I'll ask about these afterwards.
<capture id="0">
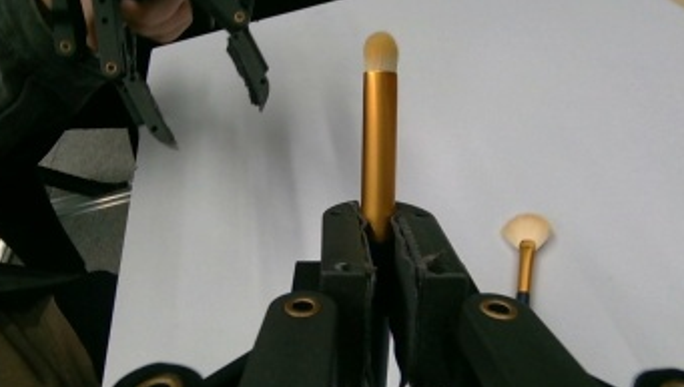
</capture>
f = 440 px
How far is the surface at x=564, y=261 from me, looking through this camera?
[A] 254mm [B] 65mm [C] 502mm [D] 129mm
A
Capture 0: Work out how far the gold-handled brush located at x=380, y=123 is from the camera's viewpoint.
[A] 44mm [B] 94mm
B
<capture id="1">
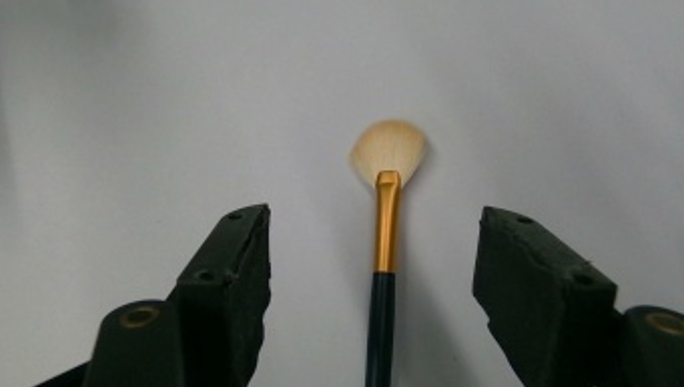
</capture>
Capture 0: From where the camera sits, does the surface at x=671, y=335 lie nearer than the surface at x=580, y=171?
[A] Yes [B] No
A
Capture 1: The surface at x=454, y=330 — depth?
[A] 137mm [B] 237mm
A
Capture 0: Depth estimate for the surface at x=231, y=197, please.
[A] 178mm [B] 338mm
B
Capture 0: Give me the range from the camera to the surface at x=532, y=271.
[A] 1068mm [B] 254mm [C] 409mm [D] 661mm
B
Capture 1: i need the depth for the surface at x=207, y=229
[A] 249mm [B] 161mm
B
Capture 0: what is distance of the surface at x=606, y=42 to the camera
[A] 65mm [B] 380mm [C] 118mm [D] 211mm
B
